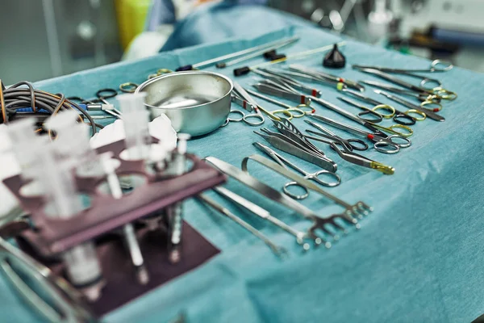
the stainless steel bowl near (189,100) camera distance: 90.2 cm
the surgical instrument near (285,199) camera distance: 71.3 cm
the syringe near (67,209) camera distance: 58.9 cm
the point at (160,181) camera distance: 63.5 cm
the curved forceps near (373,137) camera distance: 84.4 cm
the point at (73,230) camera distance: 57.7 cm
